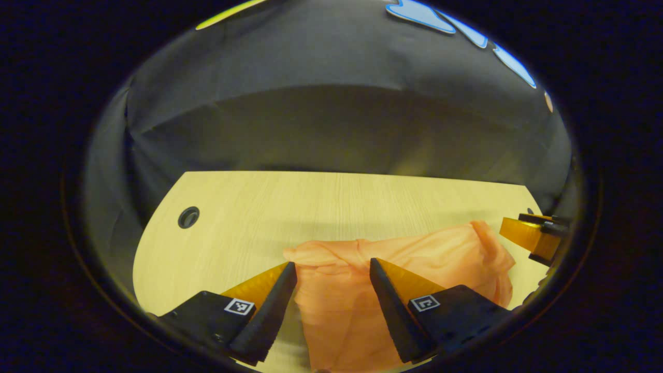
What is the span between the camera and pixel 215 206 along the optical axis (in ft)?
0.97

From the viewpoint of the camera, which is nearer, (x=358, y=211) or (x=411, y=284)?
(x=411, y=284)

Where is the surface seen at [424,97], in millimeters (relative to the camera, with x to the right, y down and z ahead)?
(162, -184, 214)

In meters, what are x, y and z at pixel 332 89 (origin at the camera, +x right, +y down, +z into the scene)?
(0.001, -0.191, 0.230)

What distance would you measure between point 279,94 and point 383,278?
12.76 inches

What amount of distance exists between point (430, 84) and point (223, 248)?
1.569 feet

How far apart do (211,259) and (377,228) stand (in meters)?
0.30

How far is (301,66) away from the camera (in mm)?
195

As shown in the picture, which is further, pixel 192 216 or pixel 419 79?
pixel 192 216

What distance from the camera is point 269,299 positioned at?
68 mm

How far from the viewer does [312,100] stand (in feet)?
0.82

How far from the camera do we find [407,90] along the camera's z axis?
0.21 meters

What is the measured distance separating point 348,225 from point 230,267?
0.698 ft

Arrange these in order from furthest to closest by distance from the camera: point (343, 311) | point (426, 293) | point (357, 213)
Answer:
point (357, 213), point (343, 311), point (426, 293)

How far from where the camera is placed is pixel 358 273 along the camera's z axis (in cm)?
17.8

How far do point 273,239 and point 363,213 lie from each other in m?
0.16

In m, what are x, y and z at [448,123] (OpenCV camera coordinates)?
(0.234, -0.152, 0.246)

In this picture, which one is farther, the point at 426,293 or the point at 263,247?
the point at 263,247

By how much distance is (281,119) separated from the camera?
0.914 feet

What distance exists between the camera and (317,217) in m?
0.29

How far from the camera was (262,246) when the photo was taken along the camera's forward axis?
0.771ft

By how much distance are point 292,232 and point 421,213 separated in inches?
9.51

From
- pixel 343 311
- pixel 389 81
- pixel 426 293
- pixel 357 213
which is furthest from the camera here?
pixel 357 213
